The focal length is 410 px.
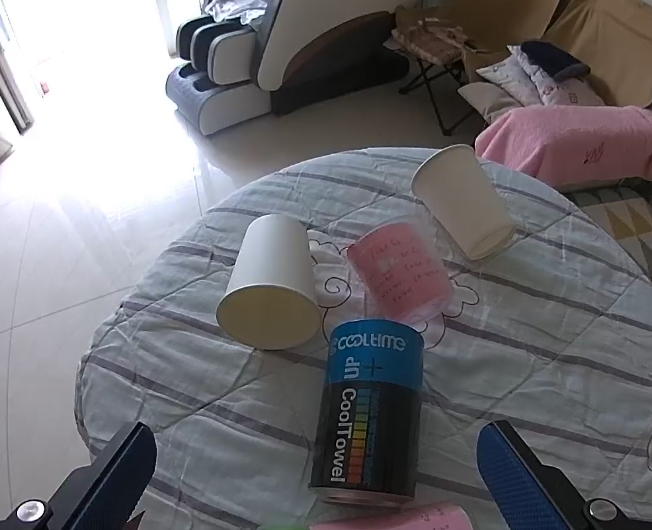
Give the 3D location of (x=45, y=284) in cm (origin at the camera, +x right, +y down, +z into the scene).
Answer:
(-99.9, 4.2, 121.0)

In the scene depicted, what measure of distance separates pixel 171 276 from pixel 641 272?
0.492 metres

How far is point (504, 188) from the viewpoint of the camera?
0.413 meters

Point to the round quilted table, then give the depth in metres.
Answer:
(555, 377), 0.286 metres

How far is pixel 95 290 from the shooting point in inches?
46.77

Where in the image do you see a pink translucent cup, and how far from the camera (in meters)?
[404,274], 0.285 meters

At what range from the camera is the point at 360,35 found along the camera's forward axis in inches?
63.34

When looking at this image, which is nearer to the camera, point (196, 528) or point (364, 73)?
point (196, 528)

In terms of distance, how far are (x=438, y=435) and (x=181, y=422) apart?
186mm

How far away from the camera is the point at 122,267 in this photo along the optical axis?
1.248 metres

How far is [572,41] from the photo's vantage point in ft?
3.864

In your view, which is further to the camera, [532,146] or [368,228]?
[532,146]

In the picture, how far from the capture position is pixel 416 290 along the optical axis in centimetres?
28.2

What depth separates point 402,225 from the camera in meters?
0.302

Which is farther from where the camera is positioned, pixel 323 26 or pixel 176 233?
pixel 323 26

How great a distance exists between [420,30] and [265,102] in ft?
2.489

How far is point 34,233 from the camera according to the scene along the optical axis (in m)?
1.369

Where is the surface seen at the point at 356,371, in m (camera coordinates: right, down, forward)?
(0.018, 0.062, 0.234)

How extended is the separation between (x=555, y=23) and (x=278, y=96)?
47.90 inches
